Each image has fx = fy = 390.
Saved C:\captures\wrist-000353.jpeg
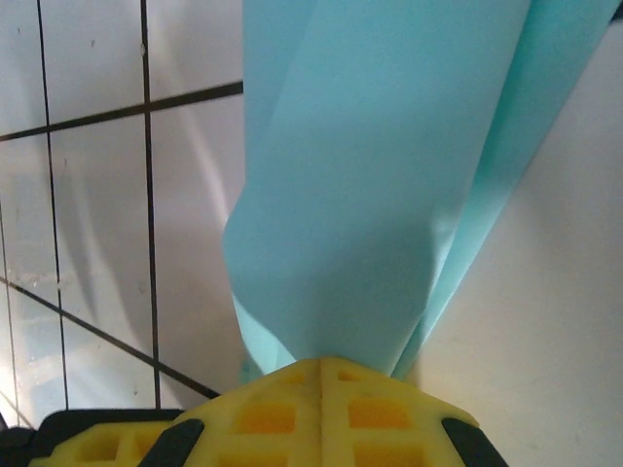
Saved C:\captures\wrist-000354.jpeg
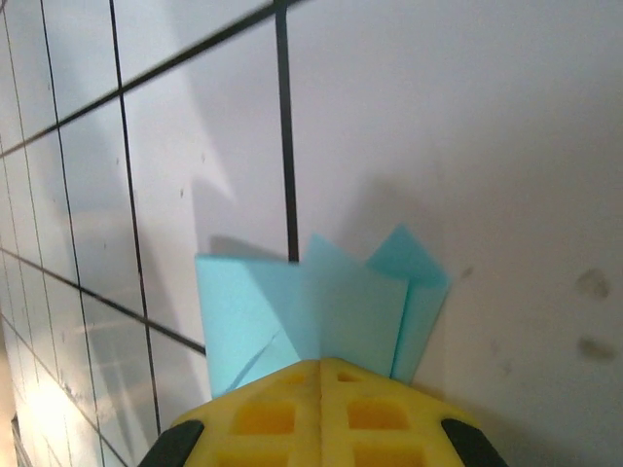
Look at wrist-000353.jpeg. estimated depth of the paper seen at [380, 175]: 3.1 in
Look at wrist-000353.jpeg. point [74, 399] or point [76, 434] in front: Point [76, 434]
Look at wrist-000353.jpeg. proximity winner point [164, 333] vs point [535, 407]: Point [535, 407]
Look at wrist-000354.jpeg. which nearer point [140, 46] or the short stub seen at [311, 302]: The short stub seen at [311, 302]
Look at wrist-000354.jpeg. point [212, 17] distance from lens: 4.3 in
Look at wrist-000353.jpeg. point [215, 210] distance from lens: 4.8 in
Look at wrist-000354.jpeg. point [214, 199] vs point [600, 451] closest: Point [600, 451]
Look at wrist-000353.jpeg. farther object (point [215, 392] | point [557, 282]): Point [215, 392]
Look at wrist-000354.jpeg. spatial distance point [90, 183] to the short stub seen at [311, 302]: 6.5 in
